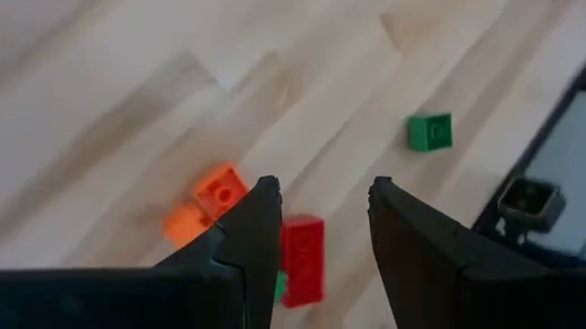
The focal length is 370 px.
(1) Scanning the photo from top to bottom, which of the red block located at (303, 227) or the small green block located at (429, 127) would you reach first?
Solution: the small green block
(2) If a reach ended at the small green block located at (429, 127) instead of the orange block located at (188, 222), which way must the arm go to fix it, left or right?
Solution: left
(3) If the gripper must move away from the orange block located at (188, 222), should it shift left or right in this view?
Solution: right
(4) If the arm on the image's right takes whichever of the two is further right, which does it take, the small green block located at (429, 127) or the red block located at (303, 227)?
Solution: the small green block
